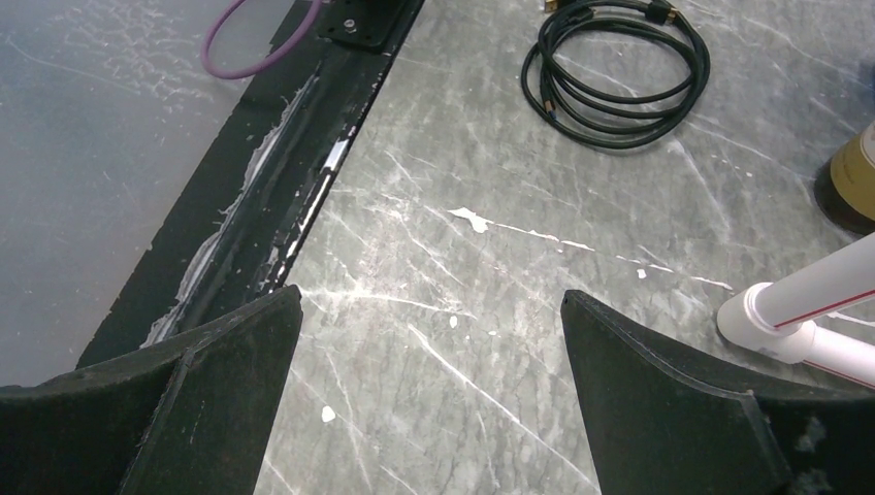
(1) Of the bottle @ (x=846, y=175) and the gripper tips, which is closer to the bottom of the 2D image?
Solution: The gripper tips.
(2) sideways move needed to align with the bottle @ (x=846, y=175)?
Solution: Right: 28.6 cm.
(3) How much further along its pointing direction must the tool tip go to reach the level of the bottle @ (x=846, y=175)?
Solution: 15.6 cm.
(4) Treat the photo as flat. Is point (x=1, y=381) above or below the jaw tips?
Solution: Below.
